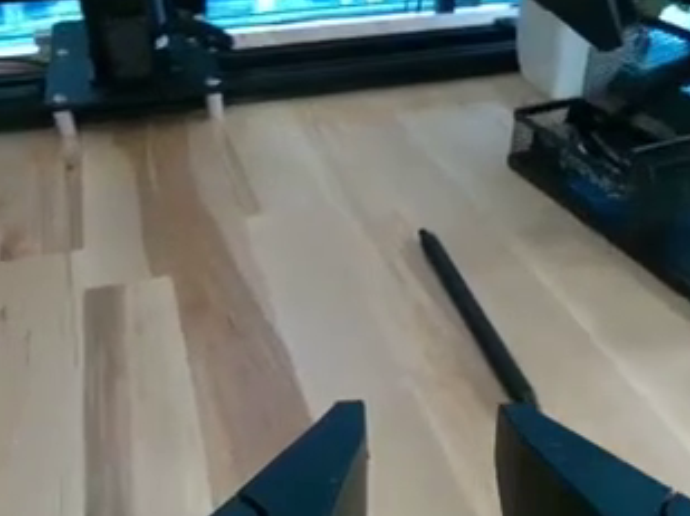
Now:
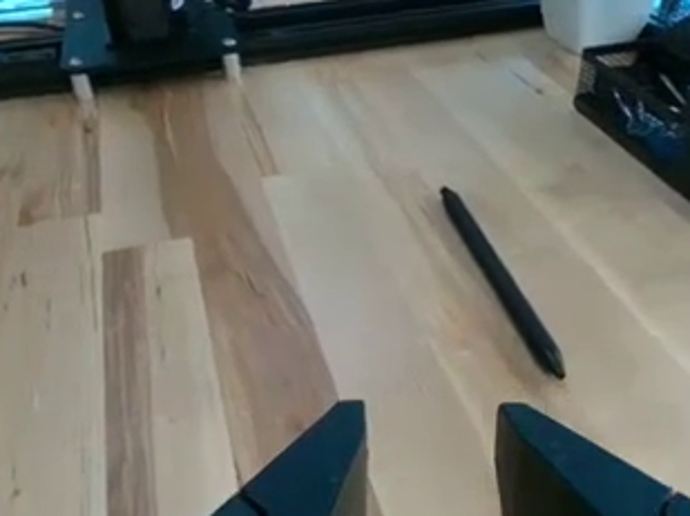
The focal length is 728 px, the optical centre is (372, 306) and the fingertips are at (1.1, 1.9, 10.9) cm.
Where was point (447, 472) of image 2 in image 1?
[429, 508]
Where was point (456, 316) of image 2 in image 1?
[434, 358]
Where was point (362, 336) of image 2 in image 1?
[343, 375]
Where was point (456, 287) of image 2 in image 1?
[435, 329]
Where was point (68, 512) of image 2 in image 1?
out of view
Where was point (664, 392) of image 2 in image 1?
[637, 433]
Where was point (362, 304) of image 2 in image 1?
[343, 345]
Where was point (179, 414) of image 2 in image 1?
[160, 454]
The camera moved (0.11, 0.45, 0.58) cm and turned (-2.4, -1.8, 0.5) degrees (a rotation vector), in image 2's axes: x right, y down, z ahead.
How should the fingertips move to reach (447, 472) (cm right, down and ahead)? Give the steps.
In image 1: (429, 508)
Lens distortion: small
Without the rotation = (429, 508) rotated by (2.4, 1.8, -0.5) degrees = (453, 475)
Parallax in x = 453 - 447 = 6 px, too small to triangulate
Depth by eye ≈ 25.2 cm
Right of the camera = (x - centre x) * depth / focal length = (447 - 372) * 25.2 / 728 = 2.6 cm
Down from the camera = (y - centre y) * depth / focal length = (472 - 306) * 25.2 / 728 = 5.7 cm
From the fingertips = (right, down, depth) - fingertips = (2.6, 5.7, 25.2) - (1.1, 1.9, 10.9) = (1.5, 3.8, 14.3) cm
Between the fingers? no
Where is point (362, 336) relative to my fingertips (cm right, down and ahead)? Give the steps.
In image 1: (343, 375)
Lens distortion: small
Without the rotation = (343, 375) rotated by (2.4, 1.8, -0.5) degrees = (366, 344)
Parallax in y = 344 - 336 = 8 px, too small to triangulate
Depth by eye ≈ 30.8 cm
Right of the camera = (x - centre x) * depth / focal length = (362 - 372) * 30.8 / 728 = -0.4 cm
Down from the camera = (y - centre y) * depth / focal length = (336 - 306) * 30.8 / 728 = 1.3 cm
From the fingertips = (right, down, depth) - fingertips = (-0.4, 1.3, 30.8) - (1.1, 1.9, 10.9) = (-1.5, -0.6, 19.9) cm
Between the fingers? no
